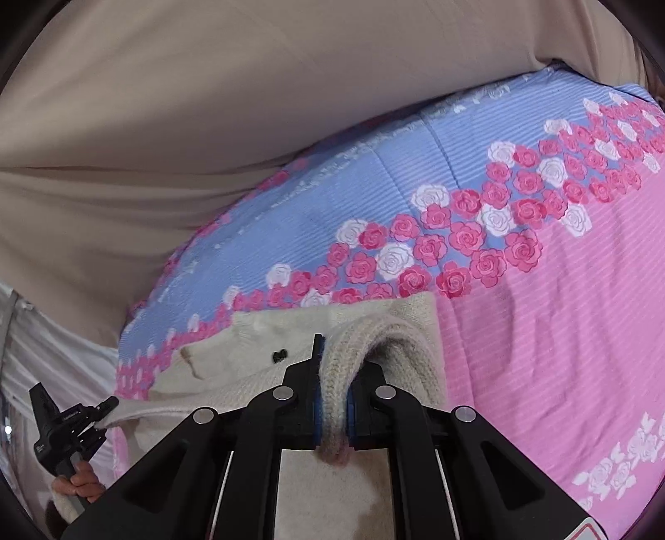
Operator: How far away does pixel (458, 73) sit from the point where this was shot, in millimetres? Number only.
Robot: 229
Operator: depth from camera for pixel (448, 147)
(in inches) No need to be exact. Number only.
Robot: 10
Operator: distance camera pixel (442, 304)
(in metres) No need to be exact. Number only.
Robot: 0.20
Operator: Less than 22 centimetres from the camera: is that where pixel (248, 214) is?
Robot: no
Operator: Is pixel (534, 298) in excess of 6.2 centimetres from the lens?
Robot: yes
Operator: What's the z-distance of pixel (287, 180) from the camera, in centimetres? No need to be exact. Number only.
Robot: 44
